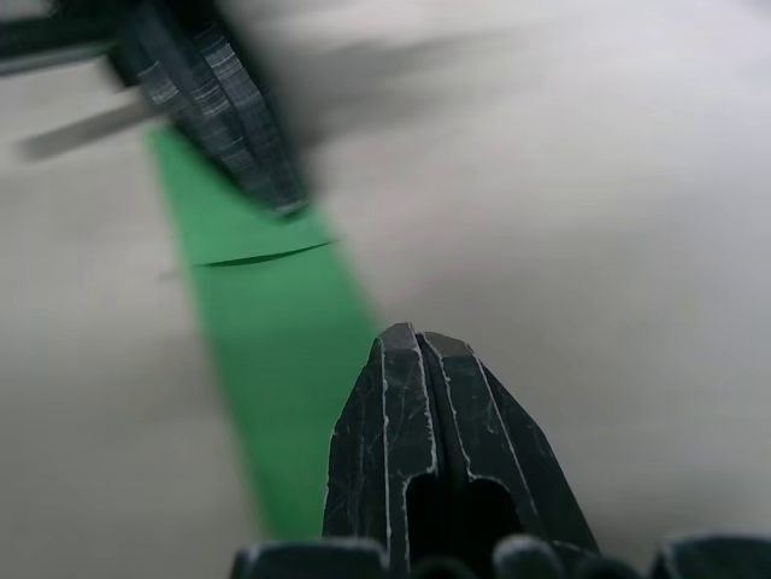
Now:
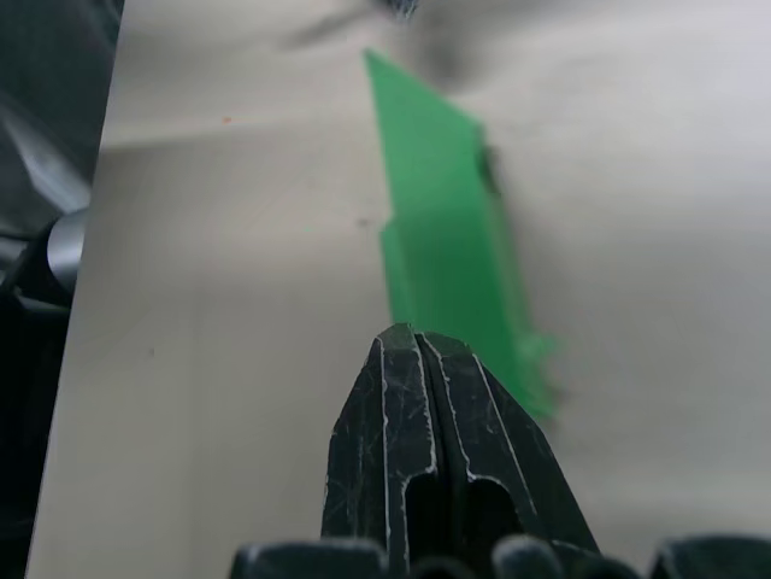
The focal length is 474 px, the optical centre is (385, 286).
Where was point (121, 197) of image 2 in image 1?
out of view
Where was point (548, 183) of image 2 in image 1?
[368, 175]
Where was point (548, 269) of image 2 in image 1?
[389, 272]
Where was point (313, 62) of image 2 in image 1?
[46, 81]
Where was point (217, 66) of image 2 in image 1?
out of view
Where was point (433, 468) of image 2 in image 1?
on the gripper
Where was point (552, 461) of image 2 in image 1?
on the gripper
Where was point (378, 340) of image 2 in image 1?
on the gripper
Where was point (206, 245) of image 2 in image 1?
out of view
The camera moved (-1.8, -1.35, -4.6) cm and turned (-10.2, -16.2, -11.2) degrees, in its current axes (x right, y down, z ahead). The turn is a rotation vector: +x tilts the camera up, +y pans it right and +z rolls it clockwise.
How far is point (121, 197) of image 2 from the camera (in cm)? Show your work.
Match in image 1: out of view, so can't triangulate
Depth by eye: about 19.0 cm
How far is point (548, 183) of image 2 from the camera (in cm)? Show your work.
Match in image 1: (368, 175)
Lens distortion: small
With the camera's turn undone = (368, 175) rotated by (10.2, 16.2, 11.2) degrees = (541, 87)
Disparity in y = 87 - 183 = -96 px
Pixels from centre = 87 - 286 = -199 px
Depth = (focal length * move down - pixels from centre * move ahead) / disparity = (474 * (-1.35) - (-199) * (-4.6)) / (-96) = (-639.9 - 915.4) / (-96) = -1555.3 / (-96) = 16.2 cm
